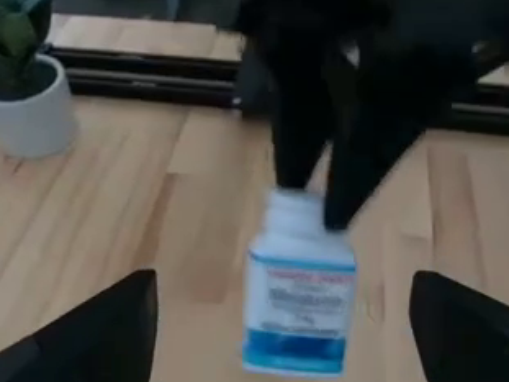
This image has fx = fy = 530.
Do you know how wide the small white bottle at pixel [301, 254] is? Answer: roughly 0.048 metres
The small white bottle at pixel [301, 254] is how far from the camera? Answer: roughly 0.232 metres
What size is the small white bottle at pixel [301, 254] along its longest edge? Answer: roughly 0.083 metres
